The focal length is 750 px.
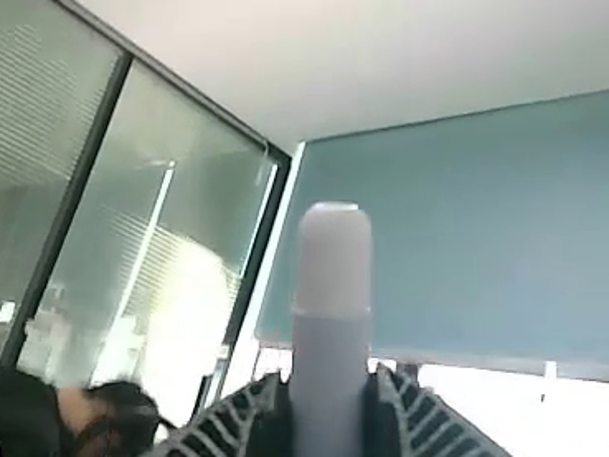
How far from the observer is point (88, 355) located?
10.187 feet

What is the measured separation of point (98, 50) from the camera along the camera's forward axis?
3.168m

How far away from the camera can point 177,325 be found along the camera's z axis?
11.046 ft

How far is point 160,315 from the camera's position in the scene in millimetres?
3319

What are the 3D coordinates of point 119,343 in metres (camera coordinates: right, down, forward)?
(-0.767, 0.484, 3.198)

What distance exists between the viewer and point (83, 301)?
3.113 m

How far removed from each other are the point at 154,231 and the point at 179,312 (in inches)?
14.70

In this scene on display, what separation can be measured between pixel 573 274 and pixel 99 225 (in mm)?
1893

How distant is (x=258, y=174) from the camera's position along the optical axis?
12.159ft

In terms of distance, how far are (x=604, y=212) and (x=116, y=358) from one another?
2.026 meters

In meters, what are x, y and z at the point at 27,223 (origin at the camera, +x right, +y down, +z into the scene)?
(-1.051, -0.016, 2.982)

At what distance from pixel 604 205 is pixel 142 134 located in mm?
1935

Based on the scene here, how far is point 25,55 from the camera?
298.1cm

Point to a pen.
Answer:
(330, 281)

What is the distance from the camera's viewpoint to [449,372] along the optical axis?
9.126 feet
